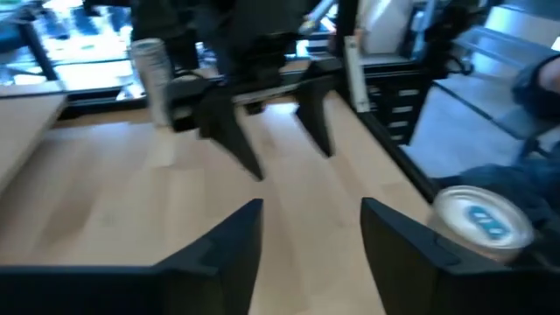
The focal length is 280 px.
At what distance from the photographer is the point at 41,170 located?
40.4cm

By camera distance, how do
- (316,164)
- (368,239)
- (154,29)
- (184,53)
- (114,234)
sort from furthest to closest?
(184,53)
(154,29)
(316,164)
(114,234)
(368,239)

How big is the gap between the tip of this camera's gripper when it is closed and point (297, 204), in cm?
25.5

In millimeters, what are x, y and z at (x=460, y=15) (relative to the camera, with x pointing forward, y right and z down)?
(567, 360, -294)

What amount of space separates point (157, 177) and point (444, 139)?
193.2cm

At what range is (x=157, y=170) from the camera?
40.8 centimetres

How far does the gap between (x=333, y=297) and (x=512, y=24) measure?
2912 millimetres

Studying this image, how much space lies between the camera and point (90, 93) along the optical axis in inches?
21.29

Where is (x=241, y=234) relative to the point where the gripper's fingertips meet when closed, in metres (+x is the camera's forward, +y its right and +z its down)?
(-0.036, -0.021, 0.000)

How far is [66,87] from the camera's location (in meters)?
0.555

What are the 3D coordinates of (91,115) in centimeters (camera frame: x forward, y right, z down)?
(52.4, -35.6, -8.5)

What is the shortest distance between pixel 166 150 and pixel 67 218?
15.7 cm

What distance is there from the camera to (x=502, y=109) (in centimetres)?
216.4

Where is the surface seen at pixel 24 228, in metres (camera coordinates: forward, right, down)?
(0.327, -0.301, 0.080)

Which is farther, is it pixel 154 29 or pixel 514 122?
pixel 514 122

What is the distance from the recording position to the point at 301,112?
29.9cm

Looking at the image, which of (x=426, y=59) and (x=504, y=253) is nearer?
(x=504, y=253)

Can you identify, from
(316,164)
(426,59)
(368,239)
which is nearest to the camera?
(368,239)

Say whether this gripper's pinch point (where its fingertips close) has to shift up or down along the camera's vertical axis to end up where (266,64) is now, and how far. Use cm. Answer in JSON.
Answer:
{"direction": "up", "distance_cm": 10.9}

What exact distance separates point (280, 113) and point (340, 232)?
0.279 m

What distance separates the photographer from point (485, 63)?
2.606m

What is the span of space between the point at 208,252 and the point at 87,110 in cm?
58.3

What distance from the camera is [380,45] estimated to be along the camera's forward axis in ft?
9.818

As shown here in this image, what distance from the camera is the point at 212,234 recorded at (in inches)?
2.89

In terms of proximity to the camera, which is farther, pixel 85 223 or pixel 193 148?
pixel 193 148

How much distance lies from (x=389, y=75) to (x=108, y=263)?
0.611 meters

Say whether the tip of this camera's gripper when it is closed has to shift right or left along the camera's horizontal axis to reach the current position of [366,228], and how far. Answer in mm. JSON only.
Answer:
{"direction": "right", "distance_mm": 19}
